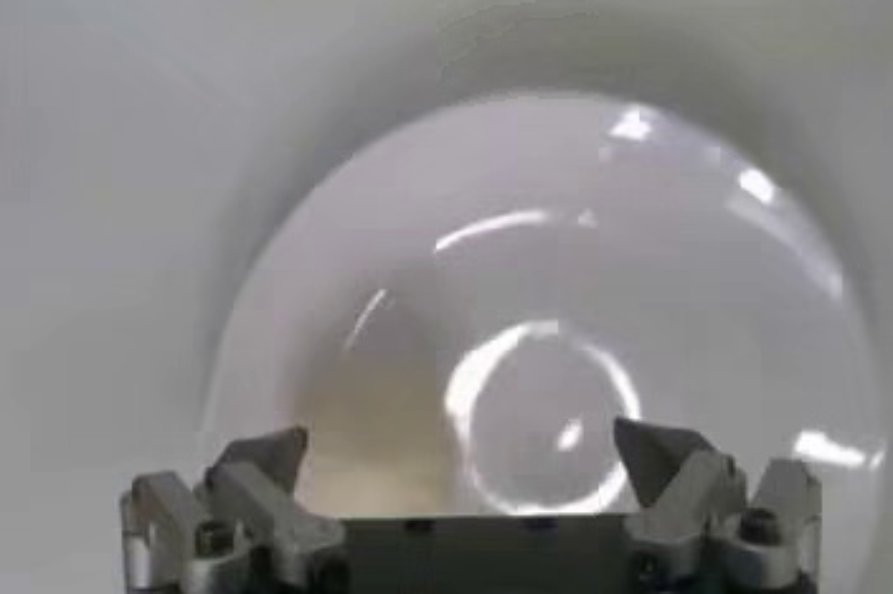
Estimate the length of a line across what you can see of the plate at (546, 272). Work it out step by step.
True span ≈ 29.7 cm
Opposite edges: (262, 256), (877, 401)
Span in pixels = √((877 − 262)² + (401 − 256)²) = 632 px
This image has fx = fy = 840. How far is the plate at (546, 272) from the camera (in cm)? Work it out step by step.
Depth = focal length × true span ÷ span in pixels = 840 × 29.7 ÷ 632 = 39.5 cm
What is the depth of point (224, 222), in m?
0.395
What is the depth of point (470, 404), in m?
0.399
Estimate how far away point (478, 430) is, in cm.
40.0
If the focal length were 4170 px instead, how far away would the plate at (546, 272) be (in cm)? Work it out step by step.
Depth = focal length × true span ÷ span in pixels = 4170 × 29.7 ÷ 632 = 196.0 cm
